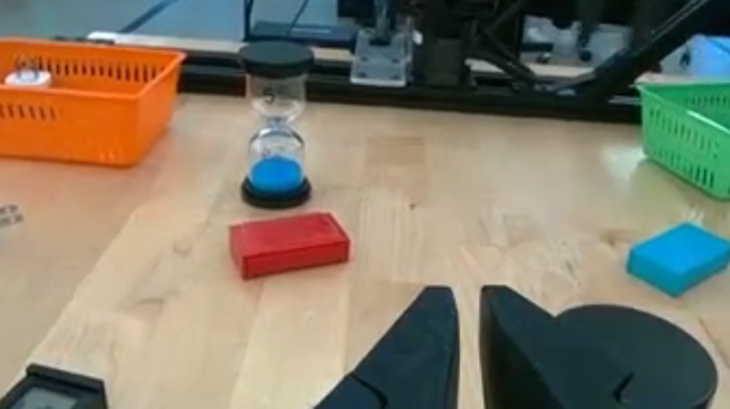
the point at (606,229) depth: 459 mm
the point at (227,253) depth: 407 mm
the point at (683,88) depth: 573 mm
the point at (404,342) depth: 84 mm
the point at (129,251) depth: 404 mm
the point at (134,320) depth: 351 mm
